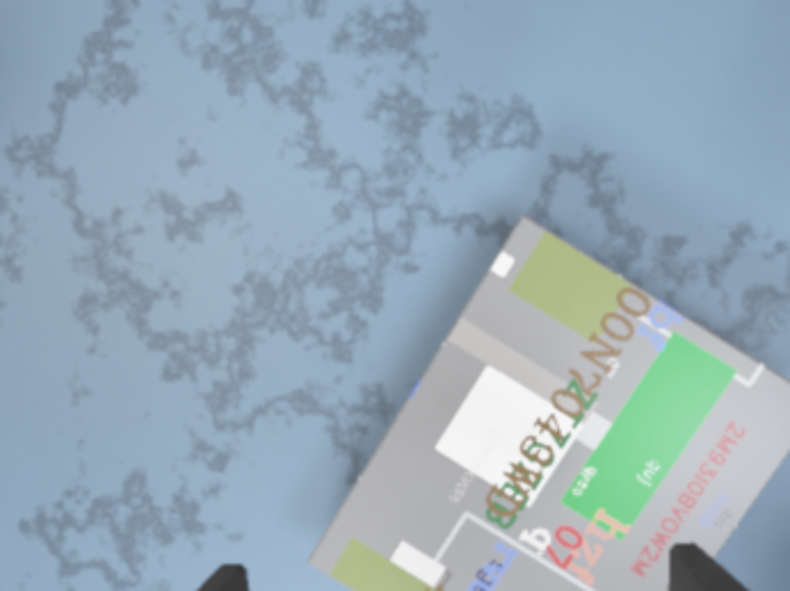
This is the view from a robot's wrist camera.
To aim at the spot at pixel column 441, row 140, must I shift up or down in what my camera sees? Answer: up
Can you confirm the box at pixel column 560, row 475 lies to the right of the end effector? Reply YES or NO. Answer: YES
Would the spot at pixel column 441, row 140 remain out ahead of the end effector after it moves 7 centimetres forward? Reply YES or NO. Answer: YES
What's the approach distance from the fingertips to the box? (Unit: centimetres) Answer: 5.9 centimetres
